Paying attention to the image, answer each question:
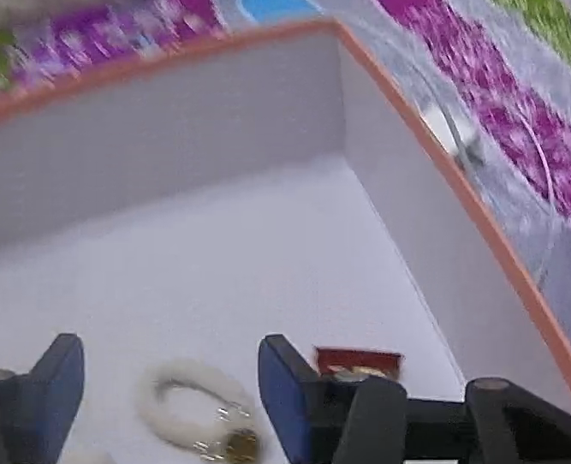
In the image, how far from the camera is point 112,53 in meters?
0.549

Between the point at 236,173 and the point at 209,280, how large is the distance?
88 millimetres

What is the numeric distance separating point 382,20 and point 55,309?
393mm

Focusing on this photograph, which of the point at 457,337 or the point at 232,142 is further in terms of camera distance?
the point at 232,142

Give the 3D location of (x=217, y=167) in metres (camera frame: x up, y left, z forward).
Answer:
(0.045, 0.047, 0.442)

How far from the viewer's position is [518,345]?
26.0cm

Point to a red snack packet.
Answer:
(357,359)

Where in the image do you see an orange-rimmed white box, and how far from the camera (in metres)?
(109, 71), 0.370 metres

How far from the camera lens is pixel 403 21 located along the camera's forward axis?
0.567m

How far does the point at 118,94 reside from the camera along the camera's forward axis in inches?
14.87

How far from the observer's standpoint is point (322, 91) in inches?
16.53

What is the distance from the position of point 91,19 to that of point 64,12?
0.028 m

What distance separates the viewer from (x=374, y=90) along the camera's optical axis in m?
0.357

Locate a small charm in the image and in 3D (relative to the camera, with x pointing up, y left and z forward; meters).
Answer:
(190,405), at (-0.098, 0.051, 0.347)

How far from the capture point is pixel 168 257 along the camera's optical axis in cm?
41.6

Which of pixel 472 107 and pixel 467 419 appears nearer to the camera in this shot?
pixel 467 419

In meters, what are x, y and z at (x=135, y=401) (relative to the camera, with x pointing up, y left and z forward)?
(-0.098, 0.083, 0.349)

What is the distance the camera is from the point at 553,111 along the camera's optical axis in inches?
18.78

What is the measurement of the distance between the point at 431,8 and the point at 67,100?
1.229ft

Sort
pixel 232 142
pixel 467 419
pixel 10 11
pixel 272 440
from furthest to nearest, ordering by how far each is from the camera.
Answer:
pixel 10 11 → pixel 232 142 → pixel 272 440 → pixel 467 419
